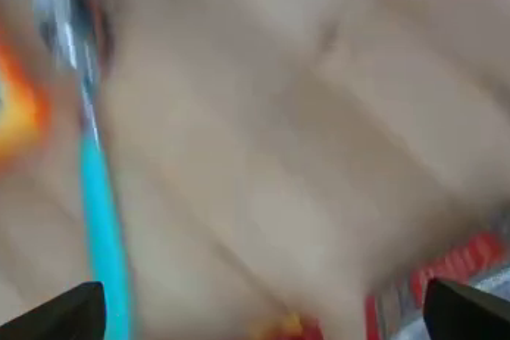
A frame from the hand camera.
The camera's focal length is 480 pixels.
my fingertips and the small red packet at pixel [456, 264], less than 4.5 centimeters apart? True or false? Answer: False
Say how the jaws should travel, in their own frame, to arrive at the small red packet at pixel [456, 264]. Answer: Right: 7.7 centimeters, down: 2.4 centimeters and forward: 7.3 centimeters
